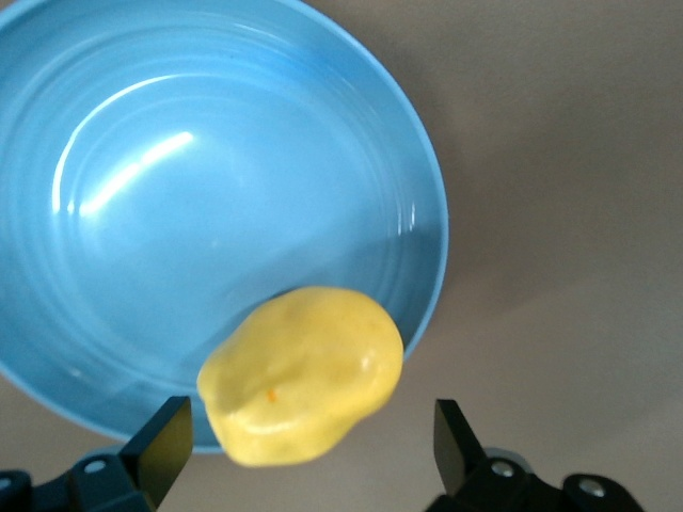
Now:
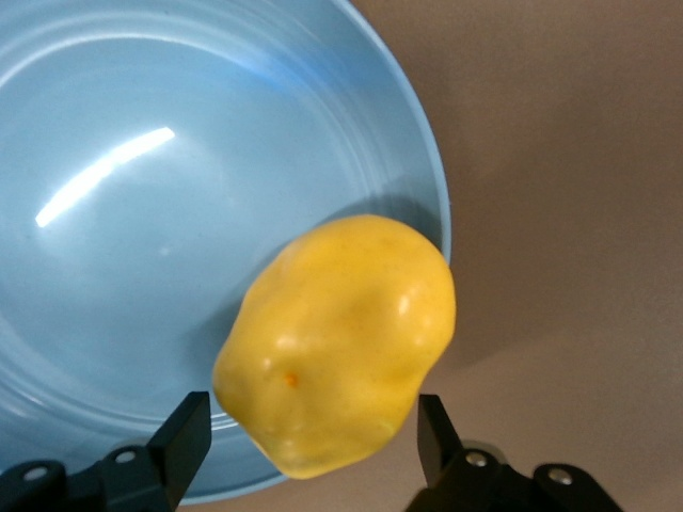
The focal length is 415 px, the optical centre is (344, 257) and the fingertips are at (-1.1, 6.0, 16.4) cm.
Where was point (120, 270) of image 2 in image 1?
[160, 247]
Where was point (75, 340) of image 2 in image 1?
[118, 304]
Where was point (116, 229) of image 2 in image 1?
[158, 214]
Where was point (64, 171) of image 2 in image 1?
[115, 165]
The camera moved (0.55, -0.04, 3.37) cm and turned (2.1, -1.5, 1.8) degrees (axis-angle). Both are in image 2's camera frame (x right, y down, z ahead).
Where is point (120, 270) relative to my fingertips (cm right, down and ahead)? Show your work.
Match in image 1: (160, 247)
Lens distortion: small
With the camera's turn undone = (160, 247) rotated by (-2.1, 1.5, -1.8) degrees = (173, 268)
Disparity in x = 173 - 120 = 53 px
Pixels from centre = 173 - 344 = -171 px
Depth = (focal length · move right - pixels from centre · move ahead) / disparity = (415 · 0.55 - (-171) · 3.37) / 53 = (228.25 - (-576.27)) / 53 = 804.52 / 53 = 15.2 cm
Right of the camera = (x - centre x) · depth / focal length = (120 - 344) · 15.2 / 415 = -8.2 cm
Down from the camera = (y - centre y) · depth / focal length = (270 - 257) · 15.2 / 415 = 0.5 cm
From the fingertips = (right, down, depth) - fingertips = (-8.2, 0.5, 15.2) - (-1.1, 6.0, 16.4) = (-7.1, -5.5, -1.2) cm
Between the fingers? no
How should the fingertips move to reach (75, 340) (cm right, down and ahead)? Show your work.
Match in image 1: (118, 304)
Lens distortion: small
With the camera's turn undone = (118, 304) rotated by (-2.1, 1.5, -1.8) degrees = (133, 326)
Disparity in x = 133 - 75 = 58 px
Pixels from centre = 133 - 344 = -211 px
Depth = (focal length · move right - pixels from centre · move ahead) / disparity = (415 · 0.55 - (-211) · 3.37) / 58 = (228.25 - (-711.07)) / 58 = 939.32 / 58 = 16.2 cm
Right of the camera = (x - centre x) · depth / focal length = (75 - 344) · 16.2 / 415 = -10.5 cm
Down from the camera = (y - centre y) · depth / focal length = (340 - 257) · 16.2 / 415 = 3.2 cm
From the fingertips = (right, down, depth) - fingertips = (-10.5, 3.2, 16.2) - (-1.1, 6.0, 16.4) = (-9.4, -2.8, -0.2) cm
Between the fingers? no
